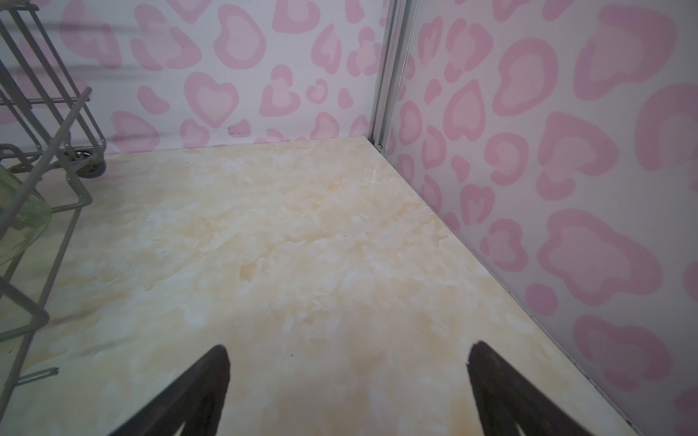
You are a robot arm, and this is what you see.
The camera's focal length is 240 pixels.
If you measured from the camera, would the surface at (460, 60) or the surface at (89, 358) be closer?
the surface at (89, 358)
If you measured from the camera, would the surface at (616, 100) or the surface at (533, 15) be closer?
the surface at (616, 100)
If you measured from the camera, would the surface at (373, 323) or the surface at (151, 16) be closer?
the surface at (373, 323)
Roughly how far is the surface at (89, 358) from the surface at (450, 256) in the actual scene? Roughly is fine.
32 cm
If I'm looking through this camera, how far away is the surface at (450, 256)? Roughly is fine.
28 cm
